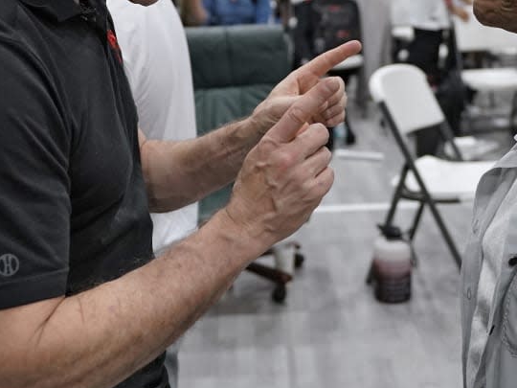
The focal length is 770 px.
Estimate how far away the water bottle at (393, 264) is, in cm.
332.8
